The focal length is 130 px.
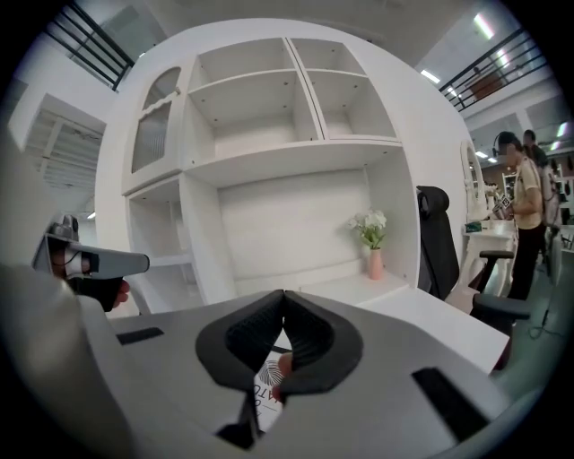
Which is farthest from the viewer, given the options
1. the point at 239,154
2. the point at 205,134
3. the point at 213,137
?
the point at 213,137

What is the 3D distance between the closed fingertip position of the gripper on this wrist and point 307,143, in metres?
0.351

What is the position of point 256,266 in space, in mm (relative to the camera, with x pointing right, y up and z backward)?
(-133, -178, -582)

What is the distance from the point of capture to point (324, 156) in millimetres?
405

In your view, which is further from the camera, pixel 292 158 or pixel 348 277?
pixel 348 277

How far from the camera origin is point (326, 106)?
1.642 ft

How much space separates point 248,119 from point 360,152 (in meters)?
0.526

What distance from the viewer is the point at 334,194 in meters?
0.580

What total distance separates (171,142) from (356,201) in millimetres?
738

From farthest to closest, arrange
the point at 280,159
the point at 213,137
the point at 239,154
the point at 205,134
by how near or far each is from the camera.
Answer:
the point at 213,137 → the point at 205,134 → the point at 280,159 → the point at 239,154

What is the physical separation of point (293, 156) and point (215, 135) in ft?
1.519

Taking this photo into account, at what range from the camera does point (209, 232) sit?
43.4 cm

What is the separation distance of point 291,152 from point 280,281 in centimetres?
49.9

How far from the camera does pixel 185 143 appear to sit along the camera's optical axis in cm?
31.6

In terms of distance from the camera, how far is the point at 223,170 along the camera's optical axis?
385mm

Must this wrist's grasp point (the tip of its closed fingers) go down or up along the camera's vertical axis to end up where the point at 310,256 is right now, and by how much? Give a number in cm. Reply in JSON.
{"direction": "down", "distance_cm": 8.1}

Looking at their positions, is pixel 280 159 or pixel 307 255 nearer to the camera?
pixel 280 159

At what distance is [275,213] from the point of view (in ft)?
1.894

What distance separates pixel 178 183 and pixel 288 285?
1.867 feet

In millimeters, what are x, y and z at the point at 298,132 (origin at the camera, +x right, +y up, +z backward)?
(52, 402, -507)

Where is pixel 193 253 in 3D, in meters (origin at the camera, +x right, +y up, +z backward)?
(-0.253, -0.072, -0.326)

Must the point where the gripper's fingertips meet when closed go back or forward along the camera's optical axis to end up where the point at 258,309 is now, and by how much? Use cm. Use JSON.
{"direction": "back", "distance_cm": 3.4}

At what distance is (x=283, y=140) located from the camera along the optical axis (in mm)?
556

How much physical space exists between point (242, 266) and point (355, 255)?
0.527 meters

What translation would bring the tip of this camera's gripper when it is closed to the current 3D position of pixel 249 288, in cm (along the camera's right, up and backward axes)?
(-15.4, -22.2, -46.0)

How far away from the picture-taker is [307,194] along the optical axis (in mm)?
577

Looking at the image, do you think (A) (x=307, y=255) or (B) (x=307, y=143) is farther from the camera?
(A) (x=307, y=255)
